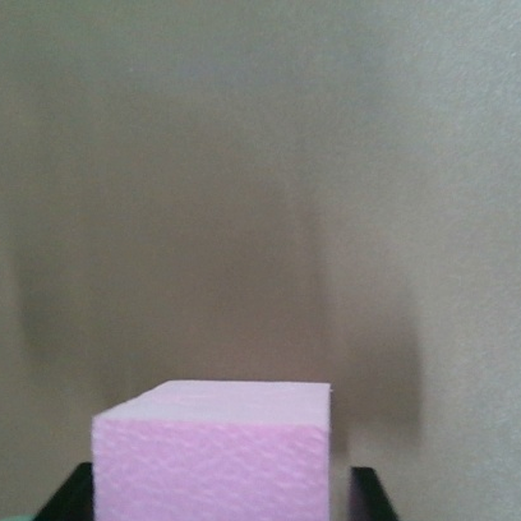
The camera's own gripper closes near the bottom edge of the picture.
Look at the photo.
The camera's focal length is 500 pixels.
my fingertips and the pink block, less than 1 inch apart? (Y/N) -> N
